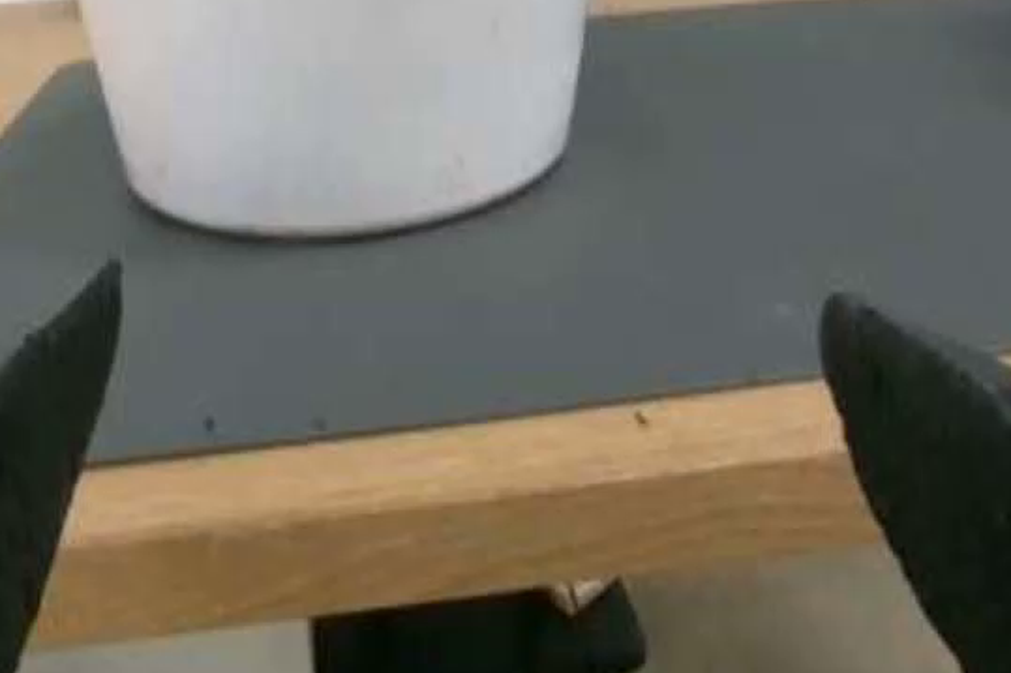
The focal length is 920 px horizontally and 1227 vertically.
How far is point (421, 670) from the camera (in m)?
1.26
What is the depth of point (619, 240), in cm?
32.0
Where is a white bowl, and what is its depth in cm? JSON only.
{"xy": [338, 30], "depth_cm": 29.7}
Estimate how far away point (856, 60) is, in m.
0.48
